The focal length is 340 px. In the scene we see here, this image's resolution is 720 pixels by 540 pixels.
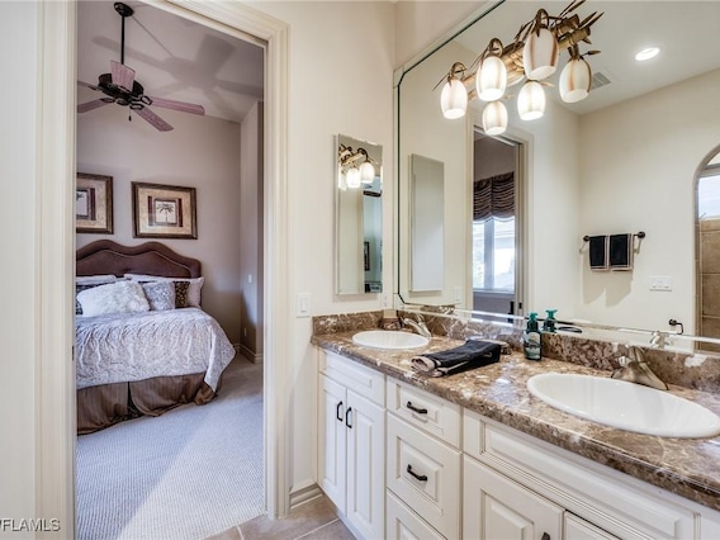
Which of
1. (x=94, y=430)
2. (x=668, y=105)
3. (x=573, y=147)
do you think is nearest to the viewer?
(x=668, y=105)

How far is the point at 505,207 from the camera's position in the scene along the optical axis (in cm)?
167

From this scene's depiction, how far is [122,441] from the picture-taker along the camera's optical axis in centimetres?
254

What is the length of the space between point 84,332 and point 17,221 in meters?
1.88

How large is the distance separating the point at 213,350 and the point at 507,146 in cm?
290

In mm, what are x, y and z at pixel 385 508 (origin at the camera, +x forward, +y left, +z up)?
(1323, -106, -940)

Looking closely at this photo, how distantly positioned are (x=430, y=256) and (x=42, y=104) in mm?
1835

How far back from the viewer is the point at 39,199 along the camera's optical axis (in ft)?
4.21

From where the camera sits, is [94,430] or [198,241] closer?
[94,430]

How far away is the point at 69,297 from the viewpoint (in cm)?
135

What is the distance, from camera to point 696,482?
22.1 inches

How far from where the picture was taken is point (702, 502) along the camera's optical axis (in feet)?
1.83

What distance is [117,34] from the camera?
311cm

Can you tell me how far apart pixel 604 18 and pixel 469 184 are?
84 cm

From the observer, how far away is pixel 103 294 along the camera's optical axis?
3.62 metres

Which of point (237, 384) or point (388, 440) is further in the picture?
point (237, 384)

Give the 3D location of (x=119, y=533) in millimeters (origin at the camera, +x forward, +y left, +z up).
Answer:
(1673, 1138, -1253)

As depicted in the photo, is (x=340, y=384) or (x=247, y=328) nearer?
(x=340, y=384)

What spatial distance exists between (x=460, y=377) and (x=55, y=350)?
58.3 inches

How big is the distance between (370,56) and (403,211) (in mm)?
956

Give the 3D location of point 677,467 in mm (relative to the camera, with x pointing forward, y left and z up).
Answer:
(597, -593, -367)

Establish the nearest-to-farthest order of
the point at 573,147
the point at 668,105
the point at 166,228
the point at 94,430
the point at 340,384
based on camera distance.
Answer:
the point at 668,105, the point at 573,147, the point at 340,384, the point at 94,430, the point at 166,228

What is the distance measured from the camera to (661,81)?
112 cm
